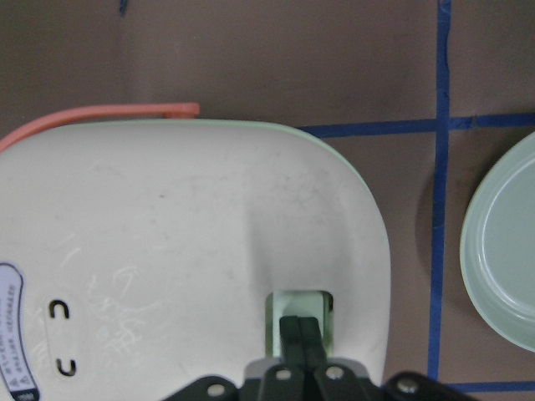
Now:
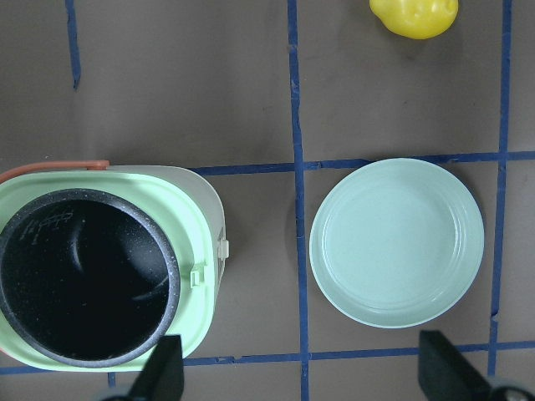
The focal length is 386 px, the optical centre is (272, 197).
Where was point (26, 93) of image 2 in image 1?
[53, 21]
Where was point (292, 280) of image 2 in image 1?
[423, 287]
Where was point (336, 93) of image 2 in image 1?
[506, 12]
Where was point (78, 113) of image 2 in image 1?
[126, 48]
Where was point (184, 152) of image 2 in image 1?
[276, 104]
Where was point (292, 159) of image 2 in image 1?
[433, 114]
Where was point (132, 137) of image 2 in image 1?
[202, 83]
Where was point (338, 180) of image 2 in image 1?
[502, 145]
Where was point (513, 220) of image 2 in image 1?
out of view
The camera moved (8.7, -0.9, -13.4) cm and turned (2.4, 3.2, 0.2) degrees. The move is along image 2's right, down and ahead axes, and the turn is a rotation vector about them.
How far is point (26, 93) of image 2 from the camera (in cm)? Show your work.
Same point in image 1: (53, 21)
Lens distortion: small
Without the rotation = (53, 21) rotated by (-2.4, -3.2, -0.2) degrees = (27, 35)
Shift in y = 35 − 93 = -58 px
Pixels from centre = 35 − 197 = -162 px
Depth = (focal length × move down − pixels from centre × move ahead) ÷ shift = (386 × (-0.9) − (-162) × (-13.4)) ÷ (-58) = (-347.4 − 2170.8) ÷ (-58) = -2518.2 ÷ (-58) = 43.4 cm
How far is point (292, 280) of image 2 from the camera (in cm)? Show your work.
Same point in image 1: (423, 287)
Lens distortion: small
Without the rotation = (423, 287) rotated by (-2.4, -3.2, -0.2) degrees = (400, 302)
Shift in x = 400 − 292 = 108 px
Pixels from centre = 400 − 272 = 128 px
Depth = (focal length × move right − pixels from centre × move ahead) ÷ shift = (386 × 8.7 − 128 × (-13.4)) ÷ 108 = (3358.2 − (-1715.2)) ÷ 108 = 5073.4 ÷ 108 = 47.0 cm
